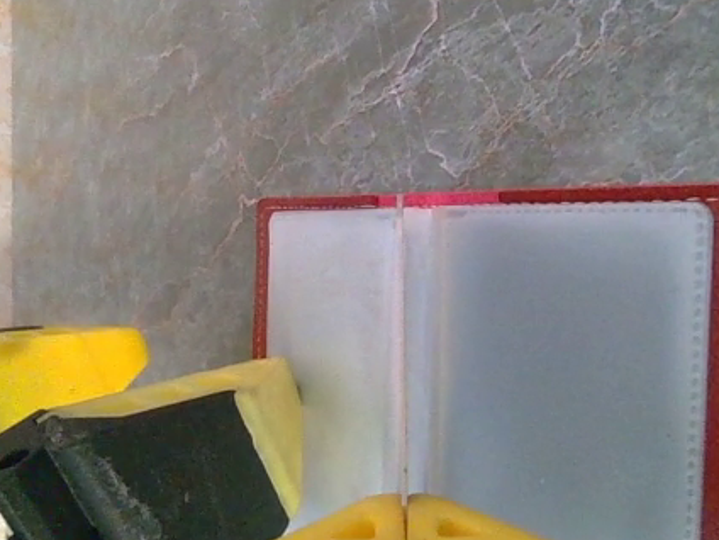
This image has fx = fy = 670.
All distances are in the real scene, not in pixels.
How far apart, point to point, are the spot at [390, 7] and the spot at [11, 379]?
About 0.171 m, straight-line.
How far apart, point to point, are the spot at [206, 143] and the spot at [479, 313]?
About 0.162 m, straight-line.
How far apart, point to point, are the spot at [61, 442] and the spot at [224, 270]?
About 0.124 m, straight-line.
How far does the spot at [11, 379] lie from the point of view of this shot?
The spot at [11, 379] sits about 0.227 m away.
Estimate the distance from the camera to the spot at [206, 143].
About 0.258 m.
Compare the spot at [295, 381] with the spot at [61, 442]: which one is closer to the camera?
The spot at [61, 442] is nearer.
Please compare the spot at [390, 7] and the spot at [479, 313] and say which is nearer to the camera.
the spot at [479, 313]
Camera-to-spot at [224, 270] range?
I'd estimate 0.244 m.
